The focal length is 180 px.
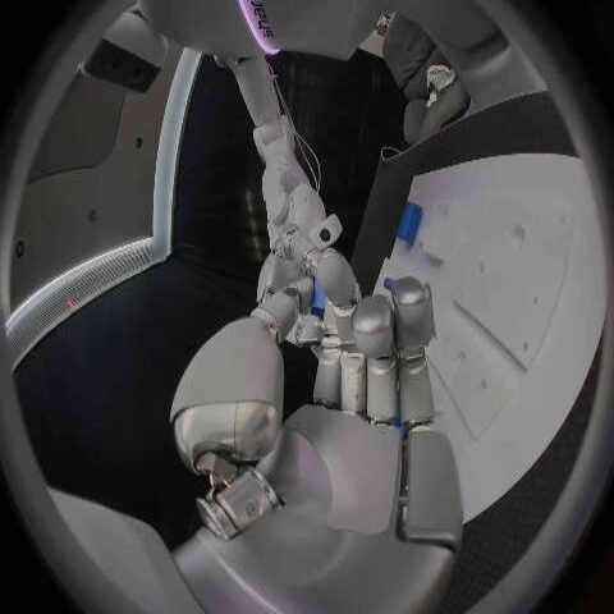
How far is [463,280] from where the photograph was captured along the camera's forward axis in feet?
0.50

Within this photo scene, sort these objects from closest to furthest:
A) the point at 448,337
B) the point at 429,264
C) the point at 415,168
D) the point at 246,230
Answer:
the point at 448,337 < the point at 429,264 < the point at 415,168 < the point at 246,230

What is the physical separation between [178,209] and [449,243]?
1.82 metres

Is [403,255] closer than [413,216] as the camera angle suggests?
No

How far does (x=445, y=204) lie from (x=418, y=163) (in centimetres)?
20.0

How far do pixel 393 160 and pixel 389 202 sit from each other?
141 mm

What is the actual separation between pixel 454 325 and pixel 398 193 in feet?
1.13

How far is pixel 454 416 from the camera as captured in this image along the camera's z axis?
0.13 metres

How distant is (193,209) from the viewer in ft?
3.80

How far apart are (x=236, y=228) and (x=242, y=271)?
27.7 centimetres

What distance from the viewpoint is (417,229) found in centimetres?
26.8

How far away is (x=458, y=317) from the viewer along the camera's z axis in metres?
0.16

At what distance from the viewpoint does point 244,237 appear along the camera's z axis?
3.812 ft

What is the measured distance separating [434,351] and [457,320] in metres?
0.04

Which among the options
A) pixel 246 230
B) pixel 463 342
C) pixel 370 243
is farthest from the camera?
pixel 246 230

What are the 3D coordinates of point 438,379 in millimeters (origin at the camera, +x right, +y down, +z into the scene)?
(156, 71, 169)

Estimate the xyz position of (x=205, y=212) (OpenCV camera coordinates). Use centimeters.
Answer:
(-81.8, -59.1, 115.3)

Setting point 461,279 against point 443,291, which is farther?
point 443,291

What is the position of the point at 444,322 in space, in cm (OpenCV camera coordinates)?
(16.8, 1.7, 17.6)

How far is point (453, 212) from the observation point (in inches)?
6.69

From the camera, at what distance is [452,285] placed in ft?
0.57

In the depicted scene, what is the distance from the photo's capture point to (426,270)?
0.766 feet
